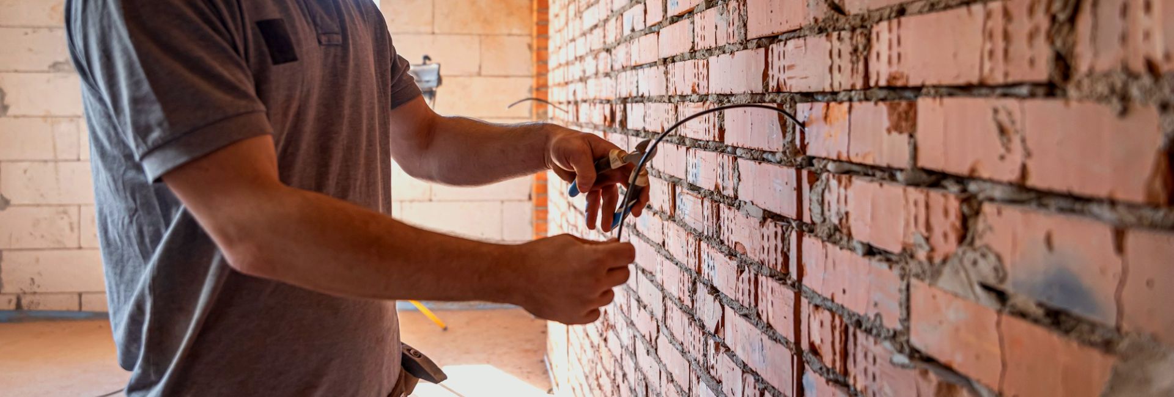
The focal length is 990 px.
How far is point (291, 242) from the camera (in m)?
1.409
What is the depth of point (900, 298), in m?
1.328
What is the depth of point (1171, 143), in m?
0.960
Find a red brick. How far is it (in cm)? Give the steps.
Pixel: (1056, 258)
Opposite edges: (982, 214), (1115, 293)
Size in pixels = √((1115 − 982)² + (293 − 214)²) = 155 px
Physical size ≈ 17.0 cm
Distance from the camera = focal length × physical size / size in pixels = 990 × 17.0 / 155 = 108.6 cm
